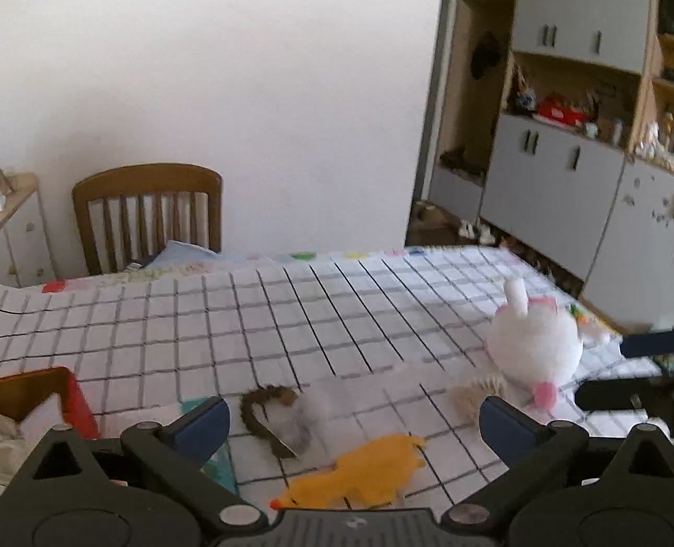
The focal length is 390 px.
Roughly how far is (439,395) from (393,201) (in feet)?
3.75

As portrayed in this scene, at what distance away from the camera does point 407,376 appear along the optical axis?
381 millimetres

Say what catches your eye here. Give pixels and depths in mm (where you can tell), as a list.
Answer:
- wooden chair [148,210]: 1041 mm
- small beige tufted toy [479,395]
- checked tablecloth [307,314]: 463 mm
- white rabbit plush [534,346]: 344 mm
- yellow plush [365,473]: 257 mm
- red box [79,403]: 248 mm

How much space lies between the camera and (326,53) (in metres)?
1.07

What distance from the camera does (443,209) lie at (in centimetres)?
304.3

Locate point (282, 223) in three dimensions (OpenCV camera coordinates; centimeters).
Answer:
(-18.3, -16.9, 129.4)

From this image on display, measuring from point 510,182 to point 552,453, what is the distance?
8.706ft

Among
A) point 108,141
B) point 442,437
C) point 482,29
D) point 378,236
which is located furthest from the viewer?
point 482,29

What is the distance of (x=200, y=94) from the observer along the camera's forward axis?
990 millimetres

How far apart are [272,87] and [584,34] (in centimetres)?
187.7

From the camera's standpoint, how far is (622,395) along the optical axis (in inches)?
5.71

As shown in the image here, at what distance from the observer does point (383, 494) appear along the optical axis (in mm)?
245

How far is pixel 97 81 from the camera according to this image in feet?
2.75

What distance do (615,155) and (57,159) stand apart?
2421 millimetres

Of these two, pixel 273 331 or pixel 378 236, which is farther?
pixel 378 236

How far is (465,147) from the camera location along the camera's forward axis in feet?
9.87

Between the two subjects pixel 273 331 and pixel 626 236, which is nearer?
pixel 273 331

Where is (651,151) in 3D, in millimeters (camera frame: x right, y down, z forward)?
(1624, -688, 1481)
